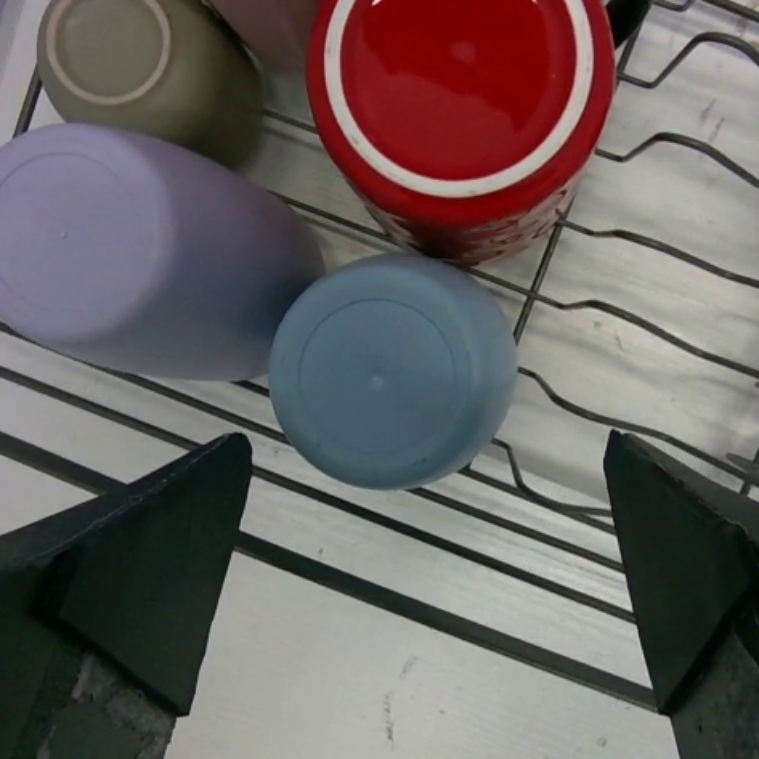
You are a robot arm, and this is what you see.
1. Someone named the side of the lavender tumbler that the upturned slate-blue cup is on and got it wrong. Which side did they name, right or left?
left
2. Switching this landscape shot to portrait by rotating it 90 degrees to the right, is the olive-brown mug seen at (125,61) above or below the upturned slate-blue cup?
above
3. If the next step is backing off from the lavender tumbler, which way, right or left in the camera image, should the gripper head?
right
4. Setting something down next to the olive-brown mug seen at (125,61) but not between the olive-brown mug seen at (125,61) and the red mug seen at (462,84), which side of the olive-brown mug seen at (125,61) should it go, right or left?
left
5. Turn the image a quarter turn counterclockwise. Which of the red mug seen at (462,84) or the upturned slate-blue cup would then be further right?
the upturned slate-blue cup
